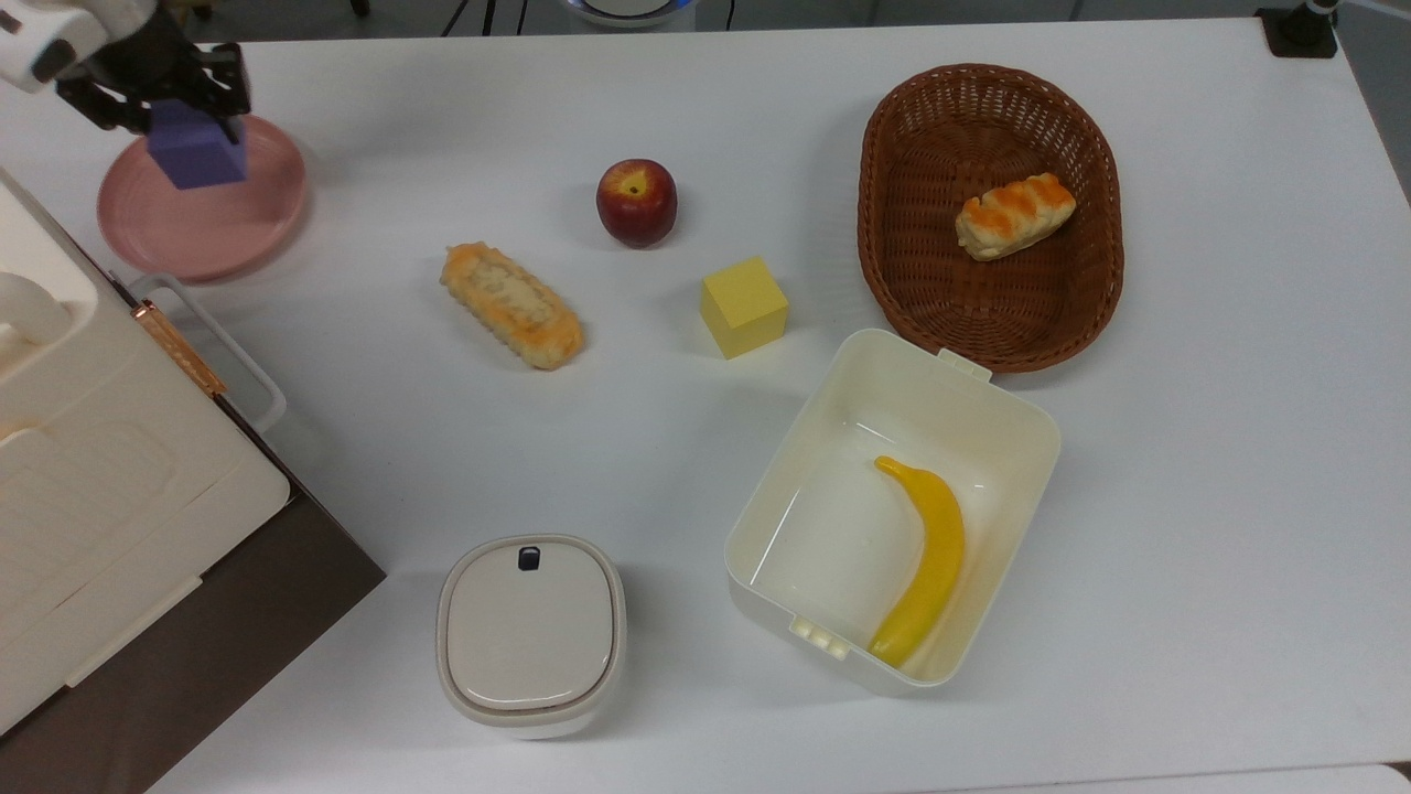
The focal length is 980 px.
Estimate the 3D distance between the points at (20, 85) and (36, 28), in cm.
3.9
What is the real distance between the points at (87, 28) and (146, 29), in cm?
4.9
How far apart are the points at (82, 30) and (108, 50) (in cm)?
3.8
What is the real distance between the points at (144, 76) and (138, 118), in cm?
9.1
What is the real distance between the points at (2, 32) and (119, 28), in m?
0.068
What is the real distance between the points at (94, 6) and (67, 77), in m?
0.139
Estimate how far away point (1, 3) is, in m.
0.648
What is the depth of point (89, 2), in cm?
65.0
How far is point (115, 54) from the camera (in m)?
0.704
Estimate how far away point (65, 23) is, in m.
0.650
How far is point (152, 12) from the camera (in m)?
0.708
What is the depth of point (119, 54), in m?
0.706
